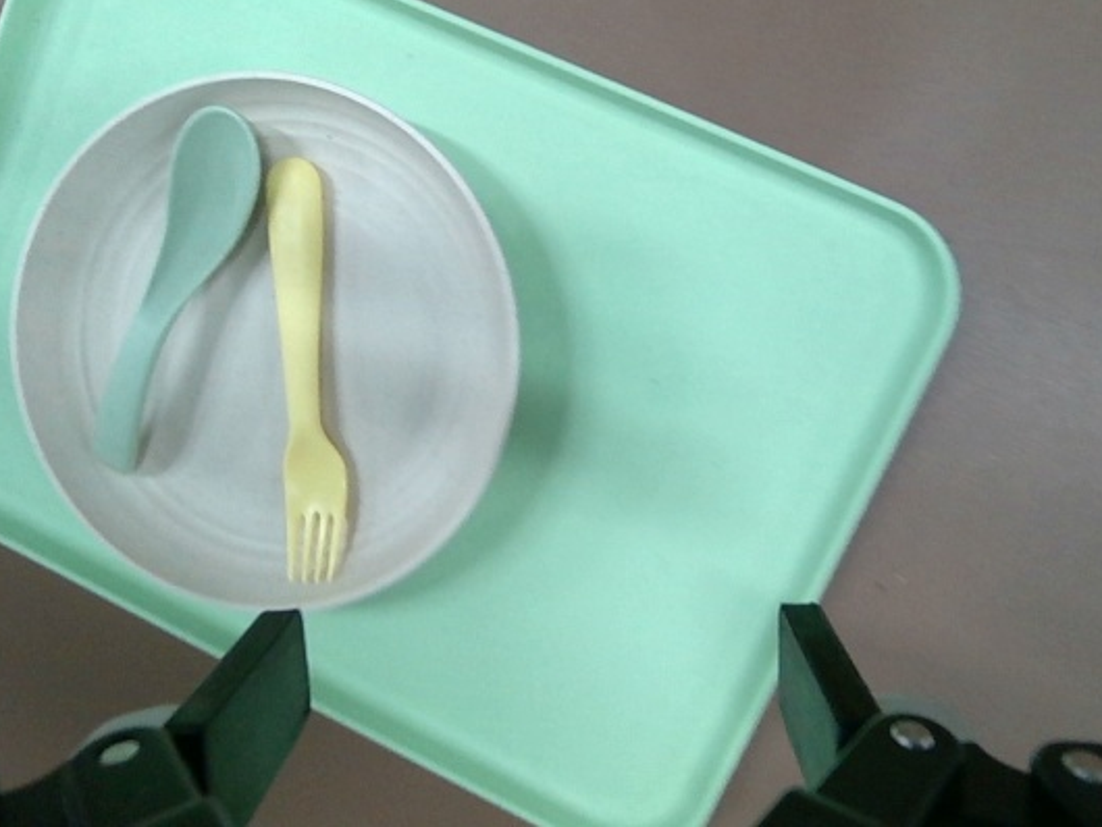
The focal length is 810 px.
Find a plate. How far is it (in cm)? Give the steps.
Position in the image: (418, 368)
Edges: (13, 341), (516, 341)
Size in the image = 516 - 13 = 503 px
Physical size: about 19.1 cm
Distance from the camera = focal length * physical size / size in the image = 810 * 19.1 / 503 = 30.8 cm
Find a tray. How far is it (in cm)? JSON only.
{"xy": [739, 318], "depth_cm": 29.5}
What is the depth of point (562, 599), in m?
0.309
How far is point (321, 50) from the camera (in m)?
0.311
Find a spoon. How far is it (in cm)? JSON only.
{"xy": [215, 161], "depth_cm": 29.7}
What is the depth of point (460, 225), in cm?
30.0
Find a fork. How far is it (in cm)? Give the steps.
Position in the image: (294, 192)
Edges: (297, 158), (321, 579)
Size in the image = sqrt((321 - 297)^2 + (579 - 158)^2) = 422 px
Physical size: about 16.2 cm
Distance from the camera = focal length * physical size / size in the image = 810 * 16.2 / 422 = 31.1 cm
